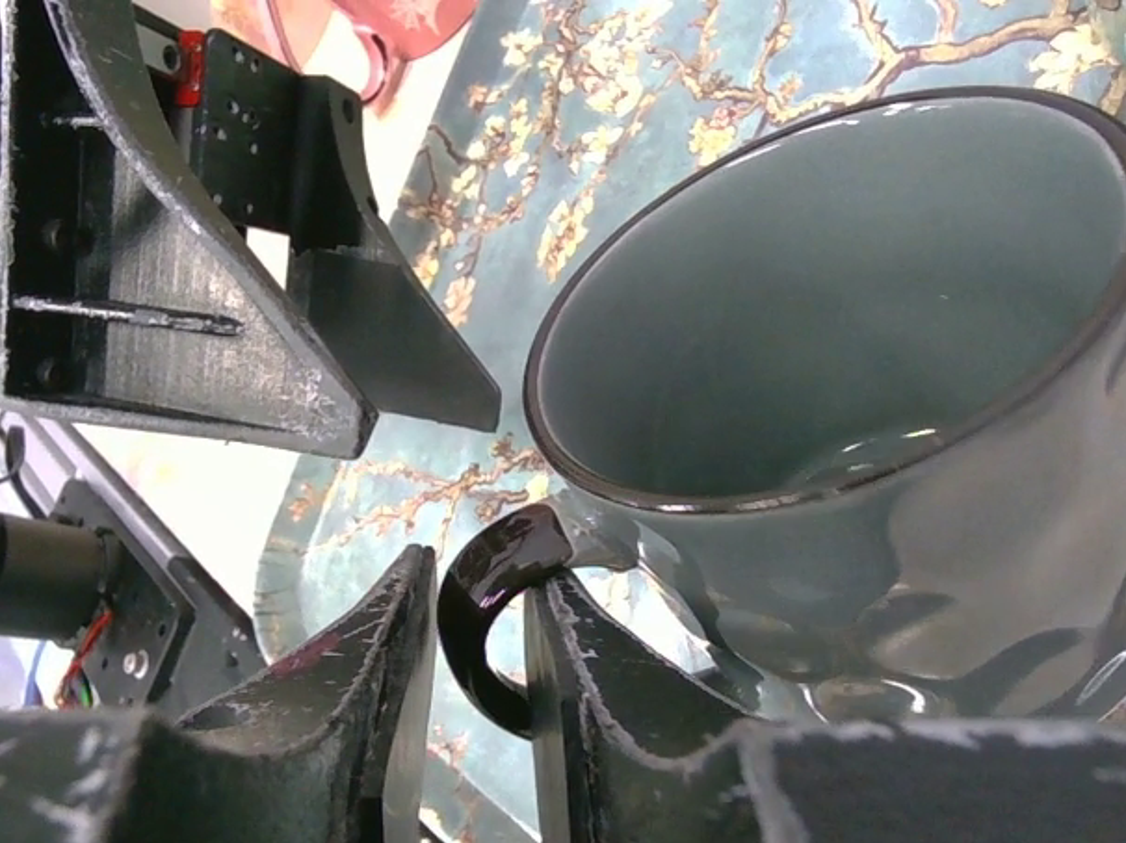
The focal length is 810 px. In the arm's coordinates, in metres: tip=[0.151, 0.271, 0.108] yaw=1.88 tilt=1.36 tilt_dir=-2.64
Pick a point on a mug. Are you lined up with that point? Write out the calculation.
Mug: at (866, 372)
Where the gripper would land if lowered straight down: (713, 637)
Offset right in the picture ≈ 0.059 m
Offset up in the picture ≈ 0.045 m
Picture right, in the arm's axes = (cos(yaw), sin(yaw)) = (cos(1.88), sin(1.88)) = (-0.304, 0.953)
Picture up, in the arm's axes = (-sin(yaw), cos(yaw)) = (-0.953, -0.304)
Move = offset right * picture right + offset up * picture up = 0.059 * (-0.304, 0.953) + 0.045 * (-0.953, -0.304) = (-0.061, 0.043) m
Goal = tip + move = (0.151, 0.271) + (-0.061, 0.043) = (0.090, 0.314) m
Distance to move = sqrt((-0.061)^2 + 0.043^2) = 0.075 m
Lined up (within 0.02 m)? 0.075 >= 0.02, so no
